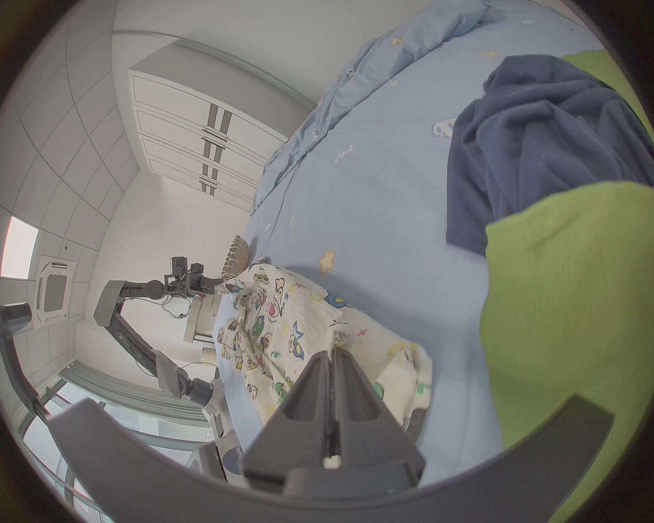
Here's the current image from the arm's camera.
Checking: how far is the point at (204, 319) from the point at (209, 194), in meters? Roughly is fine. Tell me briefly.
I get 2.24 metres.

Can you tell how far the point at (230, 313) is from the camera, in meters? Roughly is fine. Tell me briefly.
0.69 metres or so.

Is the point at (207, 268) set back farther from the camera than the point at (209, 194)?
yes

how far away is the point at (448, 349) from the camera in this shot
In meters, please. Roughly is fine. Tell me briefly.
The camera is 0.09 metres from the point at (448, 349).

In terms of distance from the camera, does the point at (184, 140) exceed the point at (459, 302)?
yes

